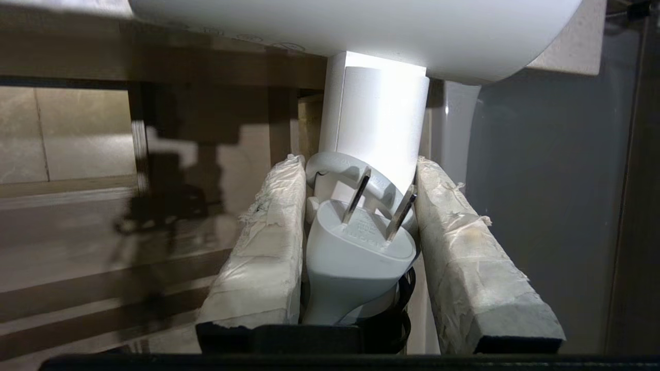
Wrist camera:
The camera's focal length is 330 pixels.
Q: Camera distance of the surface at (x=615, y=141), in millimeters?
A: 898 millimeters
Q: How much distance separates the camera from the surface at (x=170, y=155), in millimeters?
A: 646 millimeters
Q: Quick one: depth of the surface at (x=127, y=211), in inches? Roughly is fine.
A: 24 inches
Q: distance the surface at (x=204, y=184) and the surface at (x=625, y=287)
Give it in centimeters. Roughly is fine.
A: 124 centimeters
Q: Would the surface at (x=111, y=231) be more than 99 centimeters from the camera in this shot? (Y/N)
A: N
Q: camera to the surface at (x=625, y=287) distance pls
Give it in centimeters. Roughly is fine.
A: 100 centimeters
